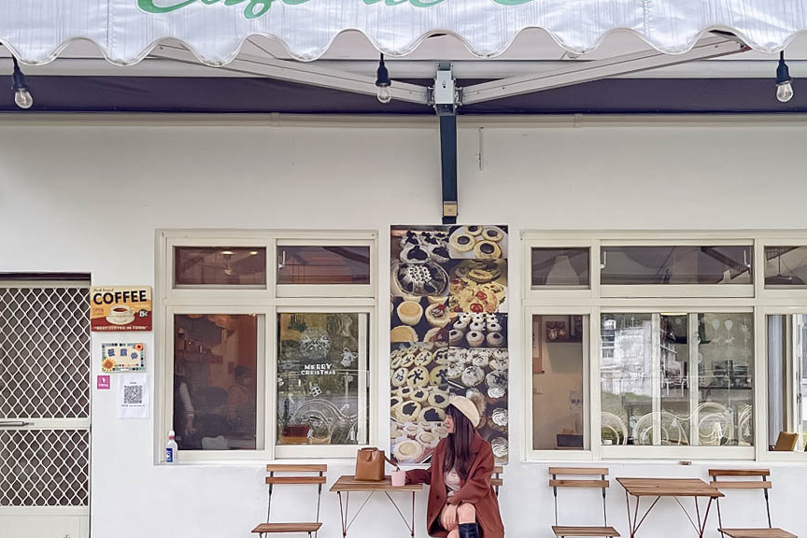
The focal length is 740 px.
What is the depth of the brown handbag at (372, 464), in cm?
542.2
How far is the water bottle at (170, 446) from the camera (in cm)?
582.8
